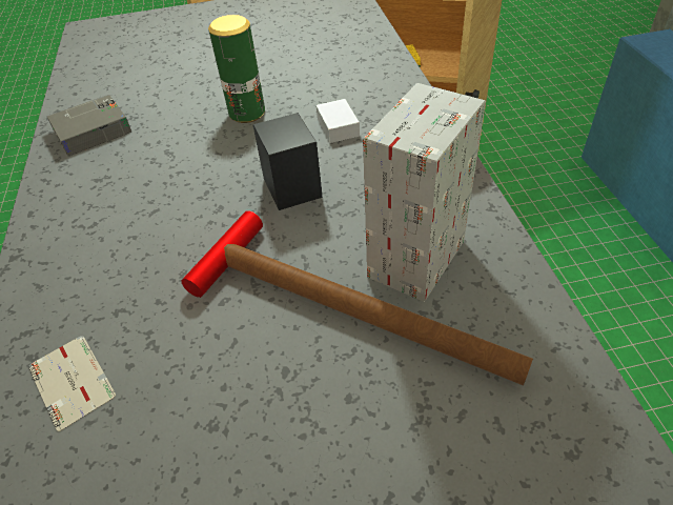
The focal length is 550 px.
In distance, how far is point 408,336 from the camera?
0.501m

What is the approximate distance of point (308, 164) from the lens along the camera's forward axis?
61.8cm

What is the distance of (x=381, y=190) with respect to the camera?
1.549 feet

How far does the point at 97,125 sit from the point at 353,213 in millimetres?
386

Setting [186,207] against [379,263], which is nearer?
[379,263]

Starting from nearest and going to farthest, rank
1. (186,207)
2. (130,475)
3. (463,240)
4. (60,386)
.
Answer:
(130,475)
(60,386)
(463,240)
(186,207)

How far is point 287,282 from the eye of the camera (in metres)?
0.547

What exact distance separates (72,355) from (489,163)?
5.458 ft

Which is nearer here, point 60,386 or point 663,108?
point 60,386

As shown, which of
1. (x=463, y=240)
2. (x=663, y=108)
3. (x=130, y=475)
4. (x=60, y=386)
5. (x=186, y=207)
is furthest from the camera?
(x=663, y=108)

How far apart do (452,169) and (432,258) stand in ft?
0.294

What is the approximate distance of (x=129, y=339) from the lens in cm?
53.6

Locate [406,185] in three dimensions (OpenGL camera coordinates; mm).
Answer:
(57, 55, -451)

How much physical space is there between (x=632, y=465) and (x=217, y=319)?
1.250 ft

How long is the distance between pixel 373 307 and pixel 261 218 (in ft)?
0.658

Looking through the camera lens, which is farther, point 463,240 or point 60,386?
point 463,240

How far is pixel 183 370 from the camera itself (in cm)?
50.8

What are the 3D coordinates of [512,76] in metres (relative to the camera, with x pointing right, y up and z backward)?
(0.742, 0.742, -2.314)

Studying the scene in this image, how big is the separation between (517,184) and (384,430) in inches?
60.97

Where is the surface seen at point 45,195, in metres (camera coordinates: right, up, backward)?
(-0.368, 0.073, -0.696)

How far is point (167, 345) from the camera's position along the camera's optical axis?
52.8 cm

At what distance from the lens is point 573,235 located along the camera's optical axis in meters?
1.674

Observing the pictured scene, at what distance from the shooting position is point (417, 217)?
46.9 centimetres
